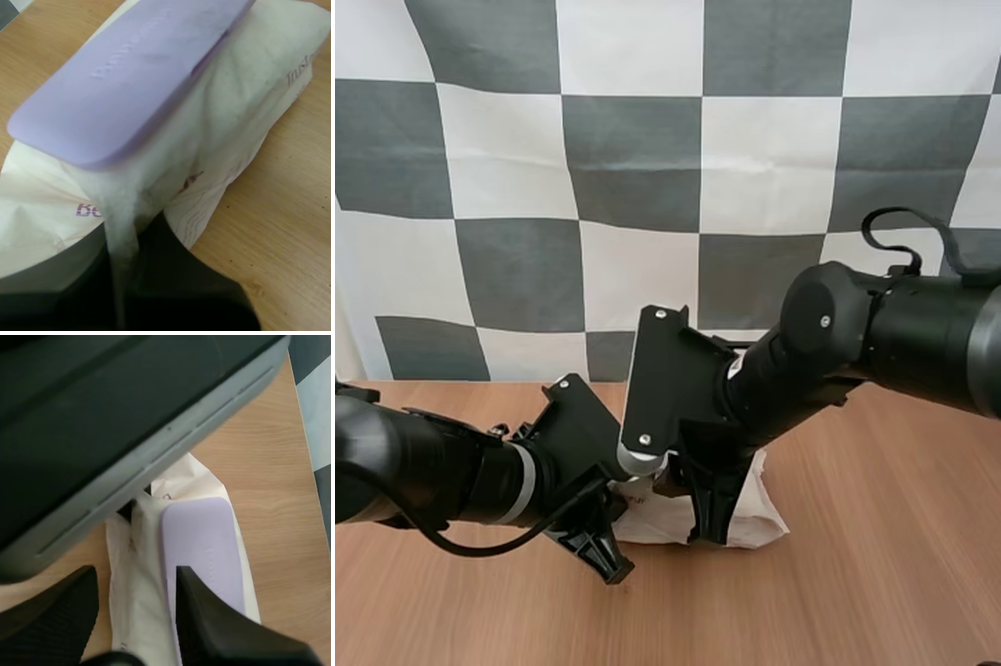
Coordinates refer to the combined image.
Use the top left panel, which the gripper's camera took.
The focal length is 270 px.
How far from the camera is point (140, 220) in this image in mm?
99

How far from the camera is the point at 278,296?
14.1cm

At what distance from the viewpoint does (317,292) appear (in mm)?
138

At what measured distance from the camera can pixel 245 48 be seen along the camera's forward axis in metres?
0.13

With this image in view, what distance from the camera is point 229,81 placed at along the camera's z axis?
0.12 meters

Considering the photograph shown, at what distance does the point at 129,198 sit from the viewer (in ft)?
0.32

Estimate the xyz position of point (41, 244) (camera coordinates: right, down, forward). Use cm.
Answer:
(-6.1, 3.9, 13.3)

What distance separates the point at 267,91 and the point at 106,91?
7.6 centimetres

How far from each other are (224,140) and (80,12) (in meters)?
0.24

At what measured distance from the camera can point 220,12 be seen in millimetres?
120

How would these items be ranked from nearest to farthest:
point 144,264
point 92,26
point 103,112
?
point 144,264 < point 103,112 < point 92,26

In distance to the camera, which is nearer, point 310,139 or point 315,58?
point 310,139

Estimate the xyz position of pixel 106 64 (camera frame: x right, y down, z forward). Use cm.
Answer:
(-2.5, -4.3, 11.3)

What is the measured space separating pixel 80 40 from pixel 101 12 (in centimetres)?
4.0

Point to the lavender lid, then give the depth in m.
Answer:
(130, 65), 0.109 m

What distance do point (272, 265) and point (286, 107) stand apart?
9.8cm

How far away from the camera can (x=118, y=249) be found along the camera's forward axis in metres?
0.09

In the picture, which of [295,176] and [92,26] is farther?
[92,26]
